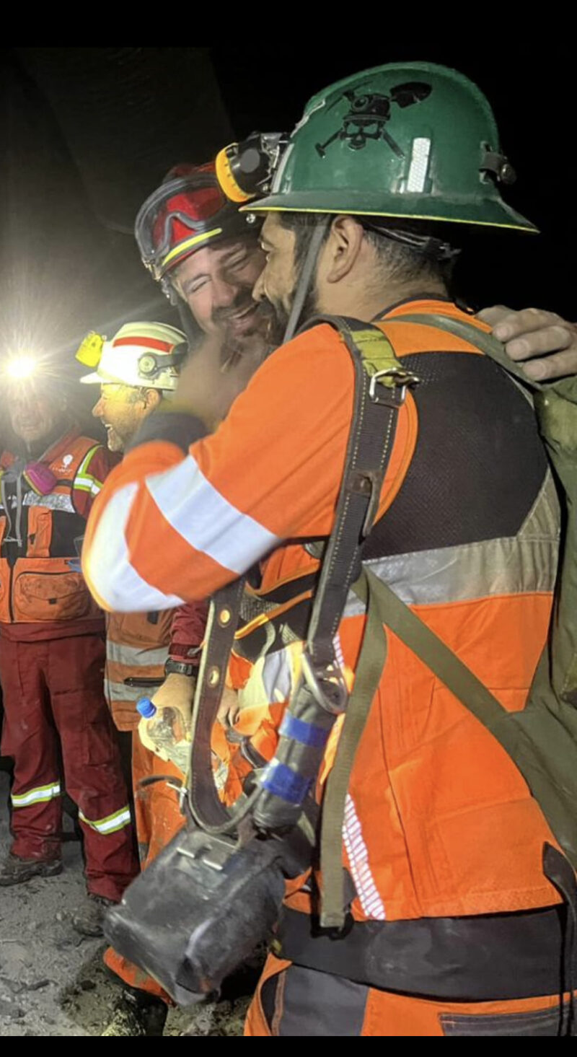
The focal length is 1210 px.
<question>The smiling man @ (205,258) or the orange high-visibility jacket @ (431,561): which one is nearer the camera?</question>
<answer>orange high-visibility jacket</answer>
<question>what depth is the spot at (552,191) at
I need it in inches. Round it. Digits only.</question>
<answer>101</answer>
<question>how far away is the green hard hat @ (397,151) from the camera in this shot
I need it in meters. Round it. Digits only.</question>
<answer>1.30</answer>
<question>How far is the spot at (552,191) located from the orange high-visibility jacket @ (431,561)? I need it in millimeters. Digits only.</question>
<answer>1609</answer>
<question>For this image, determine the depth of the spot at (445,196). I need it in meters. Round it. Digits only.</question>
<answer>1.30</answer>
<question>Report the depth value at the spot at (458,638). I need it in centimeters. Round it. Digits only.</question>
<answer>120</answer>
